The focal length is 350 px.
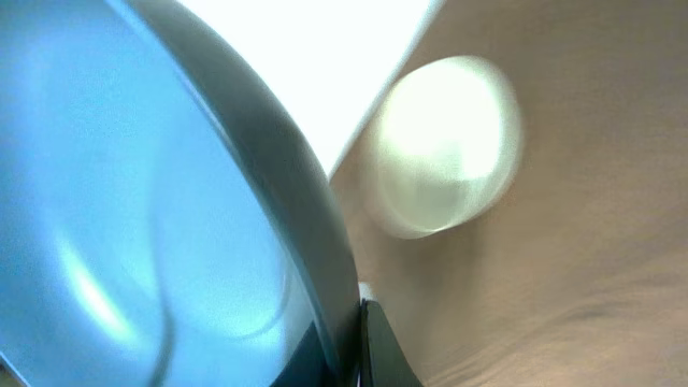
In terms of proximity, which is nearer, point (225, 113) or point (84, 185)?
point (225, 113)

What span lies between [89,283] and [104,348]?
0.108ft

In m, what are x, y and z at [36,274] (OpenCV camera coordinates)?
(-0.145, 0.039, 0.164)

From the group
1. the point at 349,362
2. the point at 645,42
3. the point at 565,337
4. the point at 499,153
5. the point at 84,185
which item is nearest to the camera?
the point at 349,362

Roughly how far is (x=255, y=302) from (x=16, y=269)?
0.395ft

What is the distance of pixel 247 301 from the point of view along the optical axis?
5.53 inches

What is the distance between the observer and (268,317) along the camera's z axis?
0.460ft

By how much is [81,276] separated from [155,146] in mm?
91

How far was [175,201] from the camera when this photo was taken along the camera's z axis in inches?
5.38

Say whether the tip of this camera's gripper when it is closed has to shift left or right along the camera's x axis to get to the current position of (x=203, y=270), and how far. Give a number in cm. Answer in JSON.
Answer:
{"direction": "left", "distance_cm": 5.7}

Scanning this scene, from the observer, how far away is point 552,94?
330 mm

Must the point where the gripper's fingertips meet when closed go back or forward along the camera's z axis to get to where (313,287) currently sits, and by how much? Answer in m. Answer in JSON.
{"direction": "back", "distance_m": 0.023}

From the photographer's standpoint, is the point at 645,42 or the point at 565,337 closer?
the point at 645,42

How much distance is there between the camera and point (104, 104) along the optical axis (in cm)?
12.7

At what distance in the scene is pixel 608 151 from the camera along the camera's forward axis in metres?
0.287

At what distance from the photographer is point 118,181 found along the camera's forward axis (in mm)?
145

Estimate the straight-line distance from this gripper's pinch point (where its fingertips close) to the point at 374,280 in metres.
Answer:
0.443

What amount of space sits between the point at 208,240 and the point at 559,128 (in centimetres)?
32.5

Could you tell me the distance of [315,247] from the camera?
0.251ft

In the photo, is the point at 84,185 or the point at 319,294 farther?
the point at 84,185

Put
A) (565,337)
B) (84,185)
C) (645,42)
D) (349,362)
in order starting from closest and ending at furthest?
(349,362)
(84,185)
(645,42)
(565,337)

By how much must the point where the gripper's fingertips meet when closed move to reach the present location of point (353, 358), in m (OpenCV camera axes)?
(0.003, -0.003, -0.029)

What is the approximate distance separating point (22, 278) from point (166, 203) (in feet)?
0.299

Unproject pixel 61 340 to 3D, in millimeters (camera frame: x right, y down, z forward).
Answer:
(-134, 71, 166)

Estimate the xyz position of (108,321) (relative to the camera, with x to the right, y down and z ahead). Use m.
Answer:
(-0.115, 0.064, 0.171)

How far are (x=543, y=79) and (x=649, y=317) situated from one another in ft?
0.728

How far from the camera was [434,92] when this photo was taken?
1.487 feet
